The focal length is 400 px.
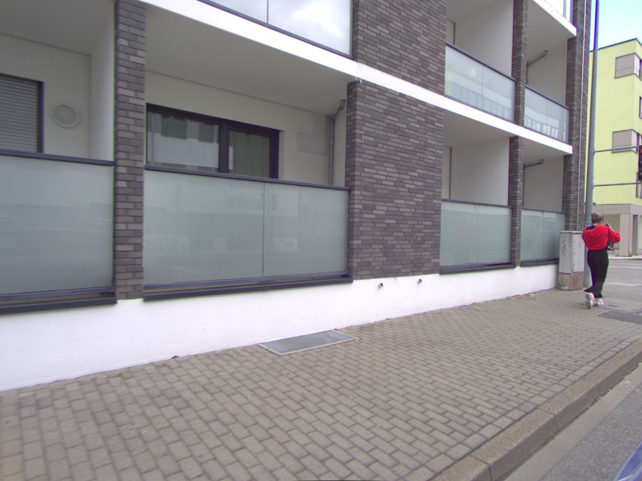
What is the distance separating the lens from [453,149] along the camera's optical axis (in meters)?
9.48

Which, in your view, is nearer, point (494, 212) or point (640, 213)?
point (494, 212)

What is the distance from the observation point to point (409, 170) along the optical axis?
6.06m

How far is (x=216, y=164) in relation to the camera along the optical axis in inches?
250

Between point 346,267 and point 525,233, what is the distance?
528cm

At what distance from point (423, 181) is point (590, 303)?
4020mm

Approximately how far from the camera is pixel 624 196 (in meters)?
29.7

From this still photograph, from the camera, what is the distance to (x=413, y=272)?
624 centimetres

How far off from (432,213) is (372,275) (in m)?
1.61

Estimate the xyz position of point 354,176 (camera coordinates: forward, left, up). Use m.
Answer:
(5.43, -0.46, 0.84)

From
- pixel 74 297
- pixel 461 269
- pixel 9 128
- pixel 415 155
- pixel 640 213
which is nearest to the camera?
pixel 74 297

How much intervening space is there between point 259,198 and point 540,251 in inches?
307

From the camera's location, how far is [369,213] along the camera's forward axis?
18.3 feet

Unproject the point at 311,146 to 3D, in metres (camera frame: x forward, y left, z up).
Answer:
(7.06, 0.15, 1.61)

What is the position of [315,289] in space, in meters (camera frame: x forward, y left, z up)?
(5.10, 0.06, -0.60)

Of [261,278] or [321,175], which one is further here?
[321,175]

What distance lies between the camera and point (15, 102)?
4.78 metres

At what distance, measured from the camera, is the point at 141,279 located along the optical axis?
3880 millimetres

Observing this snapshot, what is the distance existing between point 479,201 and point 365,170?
4.60 m

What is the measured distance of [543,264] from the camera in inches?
355

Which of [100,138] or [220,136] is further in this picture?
[100,138]

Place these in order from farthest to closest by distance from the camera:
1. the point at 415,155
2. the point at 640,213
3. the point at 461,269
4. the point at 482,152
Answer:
the point at 640,213
the point at 482,152
the point at 461,269
the point at 415,155

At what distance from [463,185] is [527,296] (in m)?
2.82
